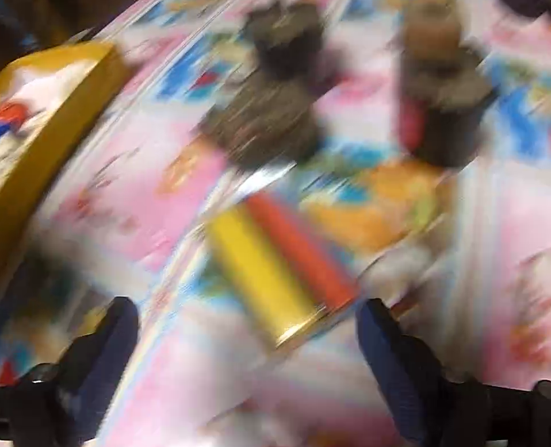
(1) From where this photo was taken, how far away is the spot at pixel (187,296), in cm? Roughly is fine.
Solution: Approx. 19 cm.
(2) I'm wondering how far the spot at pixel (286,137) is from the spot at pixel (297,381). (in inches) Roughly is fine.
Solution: Approx. 5 in.
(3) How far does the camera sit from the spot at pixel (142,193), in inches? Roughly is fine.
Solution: Approx. 9 in.
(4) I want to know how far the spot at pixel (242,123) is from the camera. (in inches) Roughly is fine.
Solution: Approx. 8 in.
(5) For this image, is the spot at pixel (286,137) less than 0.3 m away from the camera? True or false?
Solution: True.
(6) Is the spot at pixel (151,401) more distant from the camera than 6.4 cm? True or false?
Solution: True.
